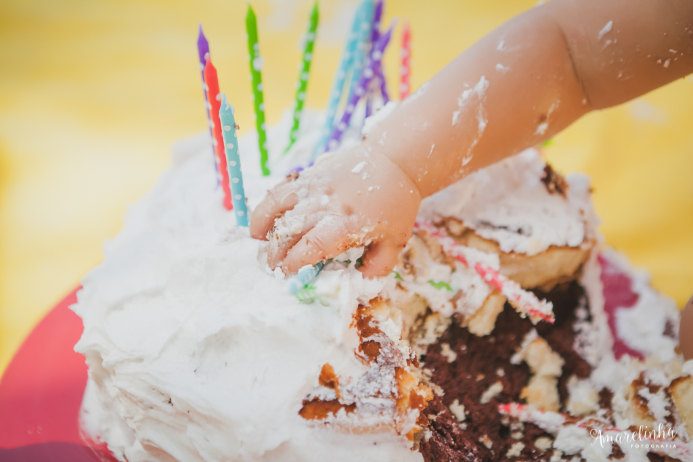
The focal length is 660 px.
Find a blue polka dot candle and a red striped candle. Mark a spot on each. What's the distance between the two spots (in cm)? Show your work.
Blue polka dot candle: at (233, 161), depth ≈ 21.2 cm
Red striped candle: at (217, 129), depth ≈ 23.1 cm
Difference in the image plane ≈ 1.6 cm
Depth difference = 23.1 - 21.2 = 1.9 cm
Distance = √(difference in the image plane² + depth difference²) = √(1.6² + 1.9²) = 2.5 cm
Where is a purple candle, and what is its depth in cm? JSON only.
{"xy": [203, 61], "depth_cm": 23.1}
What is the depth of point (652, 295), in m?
0.314
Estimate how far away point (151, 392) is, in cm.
20.1
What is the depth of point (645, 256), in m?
0.346
